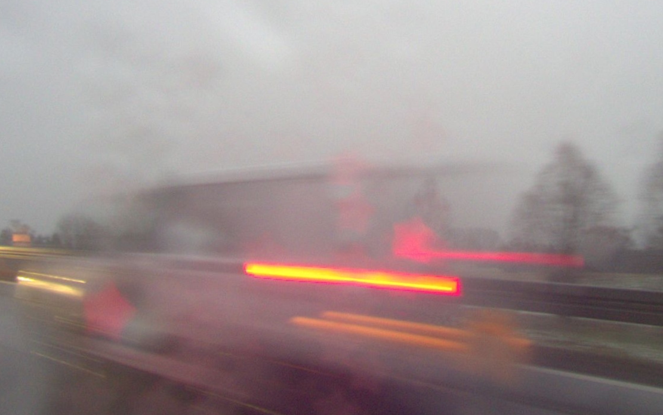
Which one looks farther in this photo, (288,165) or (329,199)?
(288,165)

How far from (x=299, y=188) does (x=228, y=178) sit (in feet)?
2.43

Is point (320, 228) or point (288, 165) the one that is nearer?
point (320, 228)

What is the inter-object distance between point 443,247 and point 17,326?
48.7 feet

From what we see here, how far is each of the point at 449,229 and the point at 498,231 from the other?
0.25 meters

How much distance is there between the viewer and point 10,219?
1505 centimetres

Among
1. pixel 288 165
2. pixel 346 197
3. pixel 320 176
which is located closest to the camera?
pixel 346 197

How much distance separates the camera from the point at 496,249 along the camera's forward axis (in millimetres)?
2679

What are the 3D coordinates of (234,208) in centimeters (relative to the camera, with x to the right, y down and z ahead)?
(-62, 1, 401)

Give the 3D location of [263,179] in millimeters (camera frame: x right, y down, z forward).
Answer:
(-431, -179, 3921)

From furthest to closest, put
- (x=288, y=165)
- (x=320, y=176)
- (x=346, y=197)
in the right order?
(x=288, y=165)
(x=320, y=176)
(x=346, y=197)

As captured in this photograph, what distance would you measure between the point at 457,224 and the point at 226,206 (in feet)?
6.50

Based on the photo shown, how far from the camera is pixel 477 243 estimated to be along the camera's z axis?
8.86 ft

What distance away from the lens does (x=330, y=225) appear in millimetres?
3306

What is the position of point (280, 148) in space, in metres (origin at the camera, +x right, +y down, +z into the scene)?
(-0.31, -0.36, 3.83)

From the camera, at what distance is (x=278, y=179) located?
3.81 m

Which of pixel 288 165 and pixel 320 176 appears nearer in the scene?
pixel 320 176

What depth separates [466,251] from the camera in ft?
8.98

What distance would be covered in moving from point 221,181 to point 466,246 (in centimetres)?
211

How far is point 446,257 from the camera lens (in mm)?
2810

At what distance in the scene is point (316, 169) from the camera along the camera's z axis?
140 inches

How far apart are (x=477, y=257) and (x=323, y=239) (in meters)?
1.01

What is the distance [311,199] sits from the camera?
11.8 feet
